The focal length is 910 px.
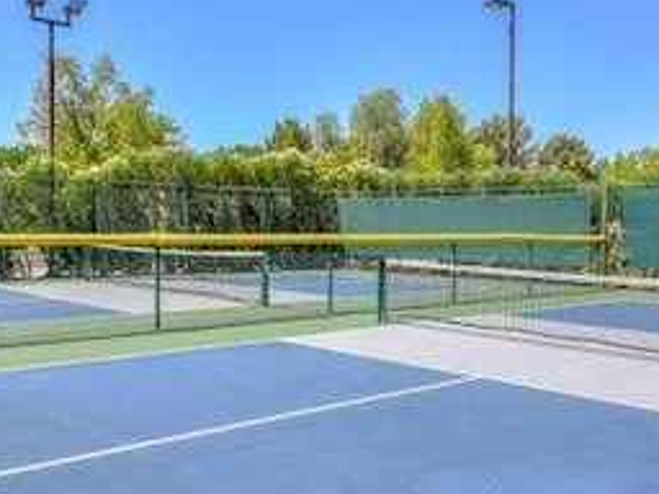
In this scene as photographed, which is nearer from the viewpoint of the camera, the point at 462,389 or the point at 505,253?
the point at 462,389

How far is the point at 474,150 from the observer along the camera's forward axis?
49046mm

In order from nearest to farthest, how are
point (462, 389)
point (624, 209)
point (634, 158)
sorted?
point (462, 389), point (624, 209), point (634, 158)

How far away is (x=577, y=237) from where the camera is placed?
713 inches

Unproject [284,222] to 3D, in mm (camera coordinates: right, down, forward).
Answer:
(-1244, -705, 25877)

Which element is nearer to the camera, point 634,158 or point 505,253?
point 505,253

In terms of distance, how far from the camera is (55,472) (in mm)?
5495

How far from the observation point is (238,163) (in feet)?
82.4

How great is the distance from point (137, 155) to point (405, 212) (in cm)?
709

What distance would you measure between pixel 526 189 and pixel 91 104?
3270cm

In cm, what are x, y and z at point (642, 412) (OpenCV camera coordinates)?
(240, 127, 694)

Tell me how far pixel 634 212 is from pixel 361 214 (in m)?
8.66

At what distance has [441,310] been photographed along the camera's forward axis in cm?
1403

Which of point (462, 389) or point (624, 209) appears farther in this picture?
point (624, 209)

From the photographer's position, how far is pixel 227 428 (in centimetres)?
652

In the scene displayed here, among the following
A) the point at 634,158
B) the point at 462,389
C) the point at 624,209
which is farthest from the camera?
the point at 634,158

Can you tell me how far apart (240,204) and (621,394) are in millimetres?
18242

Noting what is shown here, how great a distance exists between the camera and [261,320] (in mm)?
12661

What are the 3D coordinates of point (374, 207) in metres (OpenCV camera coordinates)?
(1.24, -1.09, 24.62)

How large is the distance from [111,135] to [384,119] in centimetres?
3331

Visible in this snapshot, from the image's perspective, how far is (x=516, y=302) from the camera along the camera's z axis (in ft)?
49.6

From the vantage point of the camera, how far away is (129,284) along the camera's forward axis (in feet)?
62.5

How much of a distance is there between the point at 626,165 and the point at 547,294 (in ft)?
118
